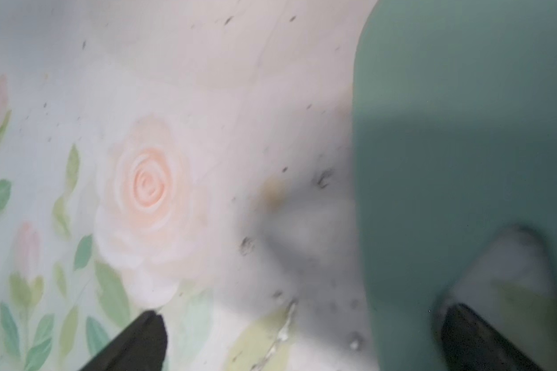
**How long is a straight line from the fingertips to the pale green board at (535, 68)?**
About 3.9 inches from the pale green board.

